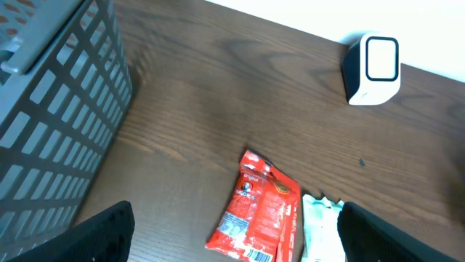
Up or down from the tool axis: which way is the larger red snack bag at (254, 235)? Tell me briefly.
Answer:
Move down.
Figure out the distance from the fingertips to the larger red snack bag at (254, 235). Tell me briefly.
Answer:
I estimate 0.297 metres.
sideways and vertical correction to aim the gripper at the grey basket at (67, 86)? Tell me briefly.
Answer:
Slide 0.144 metres left and 0.018 metres up.
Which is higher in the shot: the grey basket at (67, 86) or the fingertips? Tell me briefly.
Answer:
In the shot, the grey basket at (67, 86) appears higher than the fingertips.
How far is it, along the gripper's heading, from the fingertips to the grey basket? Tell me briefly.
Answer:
Still 0.127 metres.
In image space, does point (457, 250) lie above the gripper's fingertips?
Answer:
No.
